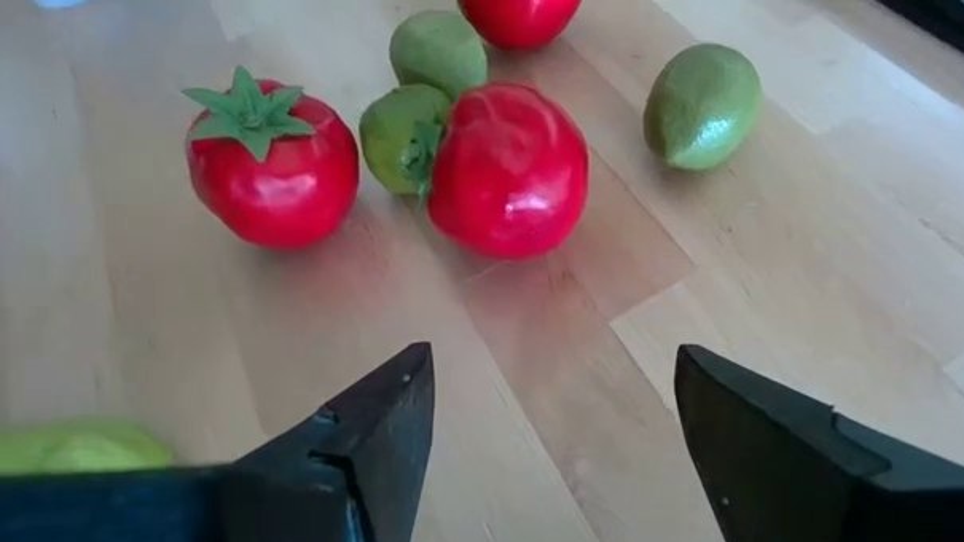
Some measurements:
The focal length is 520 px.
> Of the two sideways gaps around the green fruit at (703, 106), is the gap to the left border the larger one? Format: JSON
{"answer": "yes"}
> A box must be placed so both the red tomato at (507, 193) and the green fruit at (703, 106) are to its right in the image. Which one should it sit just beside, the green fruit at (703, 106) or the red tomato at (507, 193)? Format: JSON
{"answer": "the red tomato"}
